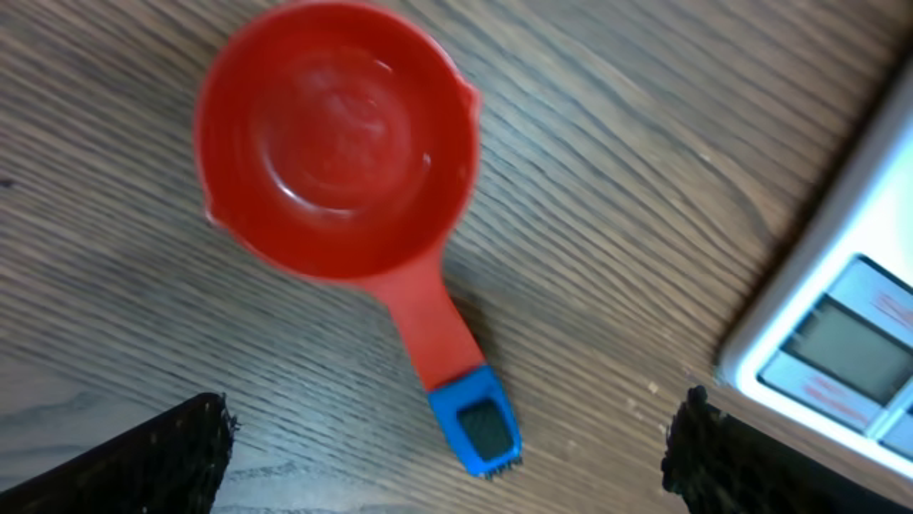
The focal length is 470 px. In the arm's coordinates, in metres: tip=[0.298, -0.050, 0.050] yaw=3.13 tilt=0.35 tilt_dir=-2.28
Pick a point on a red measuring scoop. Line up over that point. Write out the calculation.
Red measuring scoop: at (337, 133)
Going straight down, the gripper lands at: (424, 351)
Error right in the image ≈ -0.022 m
Error up in the image ≈ 0.060 m
Image right, in the arm's axes = (cos(yaw), sin(yaw)) = (cos(3.13), sin(3.13)) = (-1.000, 0.012)
Image up, in the arm's axes = (-sin(yaw), cos(yaw)) = (-0.012, -1.000)
Move = error right × image right + error up × image up = -0.022 × (-1.000, 0.012) + 0.060 × (-0.012, -1.000) = (0.021, -0.060) m
New position = tip + move = (0.298, -0.050) + (0.021, -0.060) = (0.319, -0.110) m
Distance to move = √(0.021² + (-0.060)²) = 0.064 m
Lined up to begin with (within 0.02 m)? 0.064 ≥ 0.02, so no
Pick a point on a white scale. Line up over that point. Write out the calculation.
White scale: at (816, 359)
Going straight down, the gripper lands at: (424, 351)
Error right in the image ≈ 0.146 m
Error up in the image ≈ -0.016 m
Image right, in the arm's axes = (cos(yaw), sin(yaw)) = (cos(3.13), sin(3.13)) = (-1.000, 0.012)
Image up, in the arm's axes = (-sin(yaw), cos(yaw)) = (-0.012, -1.000)
Move = error right × image right + error up × image up = 0.146 × (-1.000, 0.012) + (-0.016) × (-0.012, -1.000) = (-0.146, 0.018) m
New position = tip + move = (0.298, -0.050) + (-0.146, 0.018) = (0.152, -0.032) m
Distance to move = √((-0.146)² + 0.018²) = 0.147 m
Lined up to begin with (within 0.02 m)? 0.147 ≥ 0.02, so no
